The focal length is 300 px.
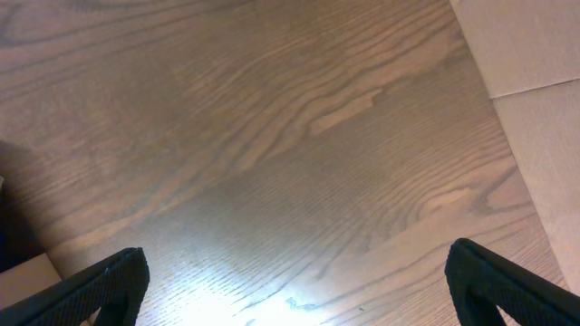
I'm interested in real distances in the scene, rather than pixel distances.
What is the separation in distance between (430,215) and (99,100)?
466 millimetres

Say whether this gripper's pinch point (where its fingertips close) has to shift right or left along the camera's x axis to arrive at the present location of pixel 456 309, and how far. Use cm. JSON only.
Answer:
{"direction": "right", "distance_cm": 5.3}

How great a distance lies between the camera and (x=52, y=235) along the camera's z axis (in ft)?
1.132

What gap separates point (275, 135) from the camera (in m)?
0.386

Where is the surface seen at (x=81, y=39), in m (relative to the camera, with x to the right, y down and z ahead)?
(-0.244, -0.145, 0.345)

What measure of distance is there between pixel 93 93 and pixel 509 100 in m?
0.561

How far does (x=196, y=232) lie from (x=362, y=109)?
10.83 inches

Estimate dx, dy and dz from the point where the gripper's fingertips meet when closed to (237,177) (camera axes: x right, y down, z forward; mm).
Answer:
(-63, -14, 285)

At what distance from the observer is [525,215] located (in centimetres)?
45.2

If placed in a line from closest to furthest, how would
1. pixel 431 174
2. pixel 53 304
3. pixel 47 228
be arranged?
pixel 53 304 < pixel 47 228 < pixel 431 174

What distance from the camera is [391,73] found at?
0.411 metres

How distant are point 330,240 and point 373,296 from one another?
105 millimetres

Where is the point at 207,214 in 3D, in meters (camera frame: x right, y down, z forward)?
(-0.101, 0.067, 0.374)

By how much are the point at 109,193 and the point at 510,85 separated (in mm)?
558

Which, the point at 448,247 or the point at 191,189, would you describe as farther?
the point at 448,247

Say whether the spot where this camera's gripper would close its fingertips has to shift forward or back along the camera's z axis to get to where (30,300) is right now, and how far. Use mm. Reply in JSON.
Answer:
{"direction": "back", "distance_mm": 34}

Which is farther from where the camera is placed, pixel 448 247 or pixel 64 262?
pixel 448 247

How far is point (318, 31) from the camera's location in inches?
15.46

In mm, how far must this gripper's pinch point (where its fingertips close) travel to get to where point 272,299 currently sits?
330

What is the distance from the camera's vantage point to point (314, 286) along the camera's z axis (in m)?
0.399

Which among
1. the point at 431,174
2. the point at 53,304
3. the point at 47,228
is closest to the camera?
the point at 53,304

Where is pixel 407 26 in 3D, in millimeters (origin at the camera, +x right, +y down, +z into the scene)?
(170, -192, 414)

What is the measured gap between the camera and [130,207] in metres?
0.359

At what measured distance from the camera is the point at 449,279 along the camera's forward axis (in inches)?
3.74

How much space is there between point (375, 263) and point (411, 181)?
0.128m

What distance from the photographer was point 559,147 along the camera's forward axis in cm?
41.8
